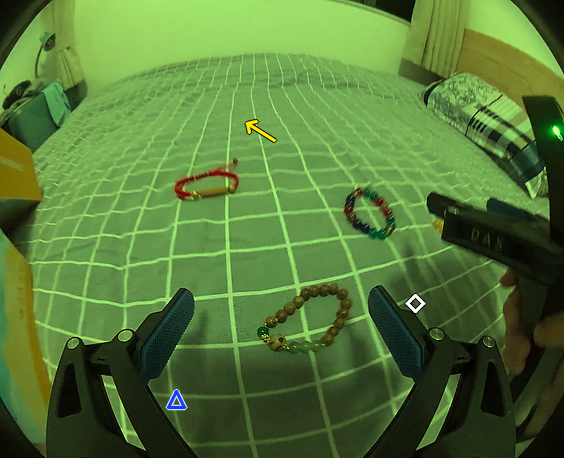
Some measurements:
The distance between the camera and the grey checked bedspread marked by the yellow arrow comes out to 14.4 in.
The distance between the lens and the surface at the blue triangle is 3.9 in.
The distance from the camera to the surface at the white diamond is 6.0 in.
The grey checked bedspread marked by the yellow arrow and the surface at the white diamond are 15.0 in apart.
